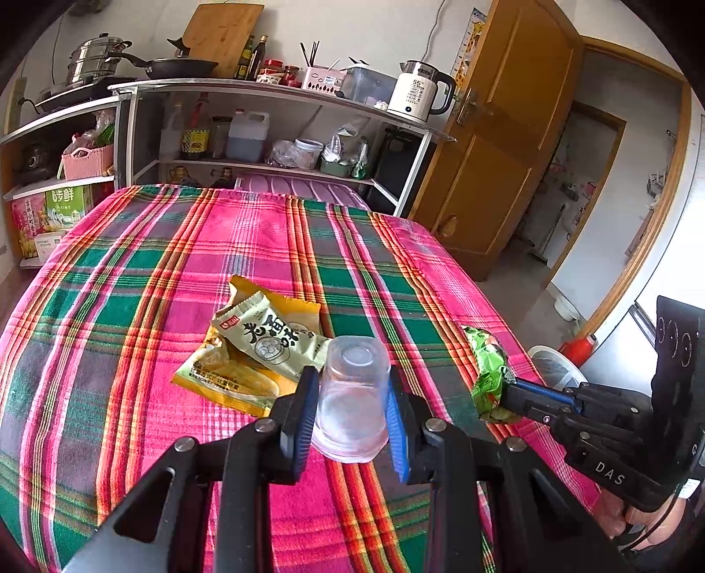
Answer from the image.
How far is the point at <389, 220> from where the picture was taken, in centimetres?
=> 46.7 centimetres
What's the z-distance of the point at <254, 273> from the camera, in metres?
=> 0.254 metres
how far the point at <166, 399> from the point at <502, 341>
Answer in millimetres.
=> 344 millimetres
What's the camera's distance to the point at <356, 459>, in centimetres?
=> 10.4 centimetres
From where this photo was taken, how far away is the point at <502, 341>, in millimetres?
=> 295 millimetres
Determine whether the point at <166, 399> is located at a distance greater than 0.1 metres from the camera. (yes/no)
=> Yes
